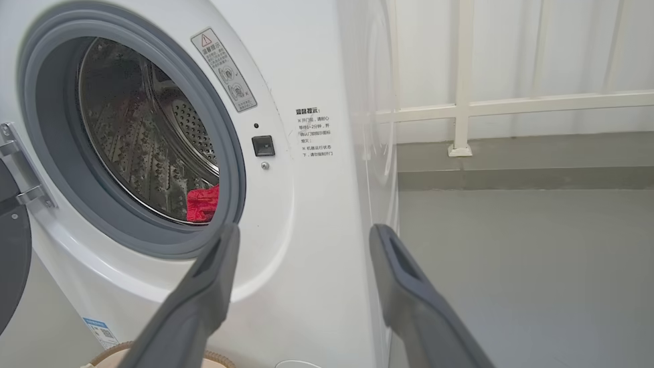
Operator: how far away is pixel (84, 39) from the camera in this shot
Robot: about 38.3 centimeters
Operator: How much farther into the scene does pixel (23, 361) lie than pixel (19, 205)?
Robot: about 24.5 centimeters
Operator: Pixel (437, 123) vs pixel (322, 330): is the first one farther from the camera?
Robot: yes
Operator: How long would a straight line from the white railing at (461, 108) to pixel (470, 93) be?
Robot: about 4.8 centimeters
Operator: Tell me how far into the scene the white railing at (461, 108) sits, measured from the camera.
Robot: about 103.0 centimeters
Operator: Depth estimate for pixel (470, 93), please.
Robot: about 101.4 centimeters
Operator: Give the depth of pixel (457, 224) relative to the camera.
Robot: about 91.5 centimeters
